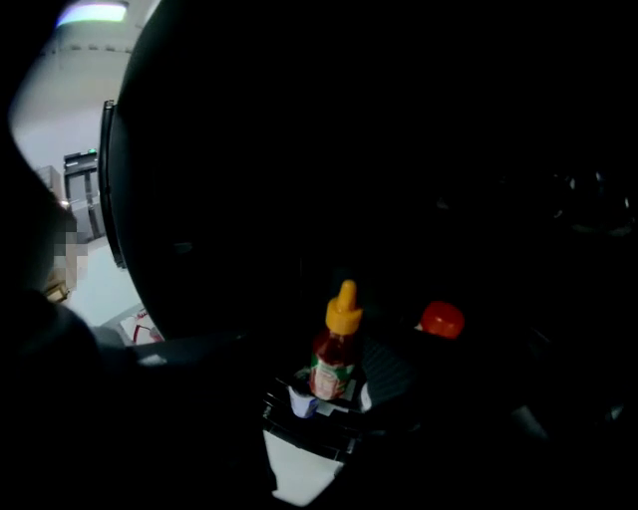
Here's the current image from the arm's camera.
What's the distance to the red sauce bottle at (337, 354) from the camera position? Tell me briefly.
12.4 cm.
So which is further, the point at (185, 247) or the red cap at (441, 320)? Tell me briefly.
The point at (185, 247) is further.
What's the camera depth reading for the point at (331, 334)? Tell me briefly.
That's 12.8 cm.
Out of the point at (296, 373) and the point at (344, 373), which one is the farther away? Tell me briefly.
the point at (296, 373)
